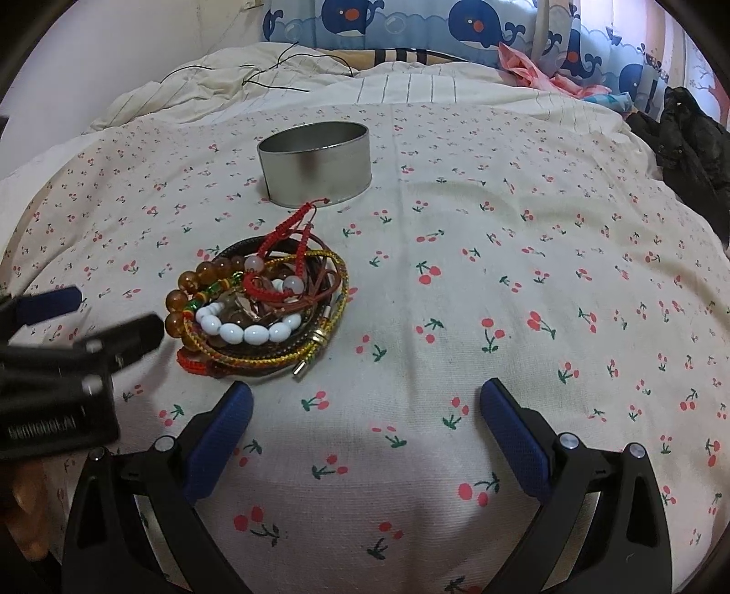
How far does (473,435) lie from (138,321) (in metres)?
0.144

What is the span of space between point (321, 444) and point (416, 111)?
1.621 feet

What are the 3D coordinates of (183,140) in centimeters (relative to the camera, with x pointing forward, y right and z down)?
(37.0, -33.7, -29.9)

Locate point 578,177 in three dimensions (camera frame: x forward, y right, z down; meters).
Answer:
(0.244, 0.256, -0.152)

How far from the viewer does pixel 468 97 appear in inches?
18.55

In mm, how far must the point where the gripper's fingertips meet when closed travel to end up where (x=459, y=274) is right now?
75

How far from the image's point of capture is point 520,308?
5.15 inches

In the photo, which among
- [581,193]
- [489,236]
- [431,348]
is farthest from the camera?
[581,193]

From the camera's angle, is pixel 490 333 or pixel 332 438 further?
pixel 490 333

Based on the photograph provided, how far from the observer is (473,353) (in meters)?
0.117

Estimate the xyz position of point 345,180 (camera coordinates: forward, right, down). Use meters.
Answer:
(0.204, -0.017, -0.095)

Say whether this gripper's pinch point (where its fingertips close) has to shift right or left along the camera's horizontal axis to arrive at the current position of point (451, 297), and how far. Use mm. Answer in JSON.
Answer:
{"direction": "right", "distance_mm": 41}

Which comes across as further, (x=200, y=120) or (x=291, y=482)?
(x=200, y=120)

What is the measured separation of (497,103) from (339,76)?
0.453 meters

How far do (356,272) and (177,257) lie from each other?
0.132 metres

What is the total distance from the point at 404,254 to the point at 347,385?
8.6 cm

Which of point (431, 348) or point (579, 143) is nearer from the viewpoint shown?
point (431, 348)

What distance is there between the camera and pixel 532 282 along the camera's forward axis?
0.471ft

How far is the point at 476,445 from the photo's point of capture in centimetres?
9.0

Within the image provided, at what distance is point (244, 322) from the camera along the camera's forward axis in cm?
10.8

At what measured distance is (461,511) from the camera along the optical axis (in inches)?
2.89

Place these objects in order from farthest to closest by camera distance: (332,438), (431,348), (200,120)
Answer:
(200,120) > (431,348) > (332,438)

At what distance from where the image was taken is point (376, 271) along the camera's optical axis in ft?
0.506

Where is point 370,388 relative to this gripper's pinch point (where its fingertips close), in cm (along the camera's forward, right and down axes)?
(-2.0, 0.0, -0.3)

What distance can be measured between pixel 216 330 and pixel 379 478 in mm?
82

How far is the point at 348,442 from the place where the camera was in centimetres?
9.3

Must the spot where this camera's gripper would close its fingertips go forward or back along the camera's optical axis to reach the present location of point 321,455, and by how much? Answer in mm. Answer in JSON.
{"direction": "back", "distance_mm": 39}
